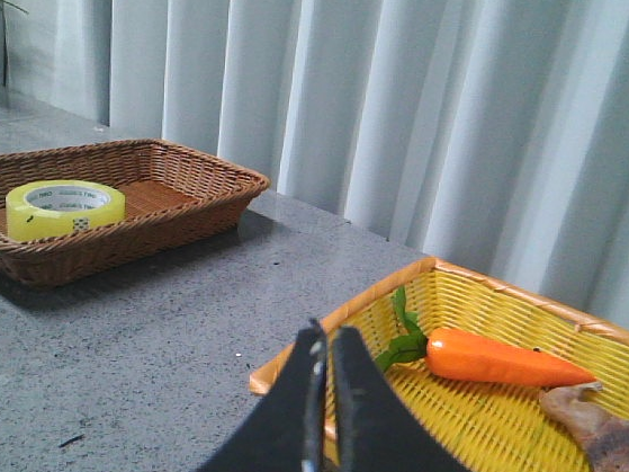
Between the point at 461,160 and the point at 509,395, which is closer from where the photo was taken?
the point at 509,395

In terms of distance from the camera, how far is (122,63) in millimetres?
1009

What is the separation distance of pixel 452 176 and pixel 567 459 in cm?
38.4

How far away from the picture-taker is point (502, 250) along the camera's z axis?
28.95 inches

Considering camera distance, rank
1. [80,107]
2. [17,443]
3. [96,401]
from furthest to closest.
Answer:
[80,107] → [96,401] → [17,443]

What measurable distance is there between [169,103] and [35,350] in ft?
1.980

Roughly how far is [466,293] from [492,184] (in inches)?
8.96

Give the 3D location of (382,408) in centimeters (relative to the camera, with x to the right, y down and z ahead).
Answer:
(1.0, 2.5, 8.1)

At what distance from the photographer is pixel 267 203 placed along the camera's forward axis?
828 mm

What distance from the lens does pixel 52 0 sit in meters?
1.064

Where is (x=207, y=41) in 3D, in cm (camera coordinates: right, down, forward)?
(-18.0, -32.8, 92.5)

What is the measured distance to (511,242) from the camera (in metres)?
0.722

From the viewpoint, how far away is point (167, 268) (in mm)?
599

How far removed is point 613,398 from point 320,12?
59.7 cm

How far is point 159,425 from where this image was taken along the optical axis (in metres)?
0.395

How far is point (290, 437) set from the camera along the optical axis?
74mm

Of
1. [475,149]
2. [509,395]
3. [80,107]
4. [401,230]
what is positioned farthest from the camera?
[80,107]

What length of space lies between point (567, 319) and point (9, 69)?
1.230m

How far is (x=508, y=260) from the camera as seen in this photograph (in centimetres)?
72.7

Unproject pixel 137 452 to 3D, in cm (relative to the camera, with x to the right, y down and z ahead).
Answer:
(-11.5, 14.1, 37.2)

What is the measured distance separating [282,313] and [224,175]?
26.4 centimetres

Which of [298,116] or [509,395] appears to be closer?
[509,395]

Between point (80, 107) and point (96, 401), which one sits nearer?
point (96, 401)
